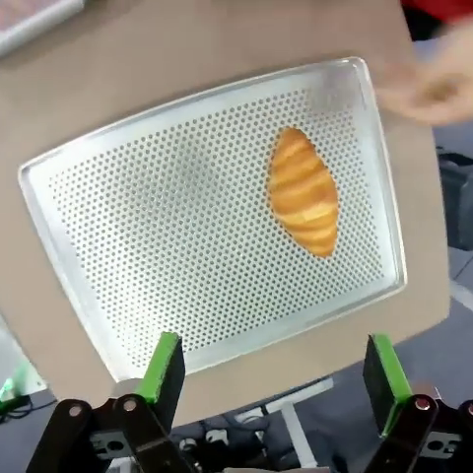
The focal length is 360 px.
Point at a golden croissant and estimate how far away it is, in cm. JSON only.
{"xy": [305, 191], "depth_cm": 35.6}
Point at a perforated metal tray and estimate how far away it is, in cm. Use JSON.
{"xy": [156, 237], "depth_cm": 37.9}
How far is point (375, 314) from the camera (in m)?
0.485
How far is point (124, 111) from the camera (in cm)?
33.3
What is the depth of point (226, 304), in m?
0.421
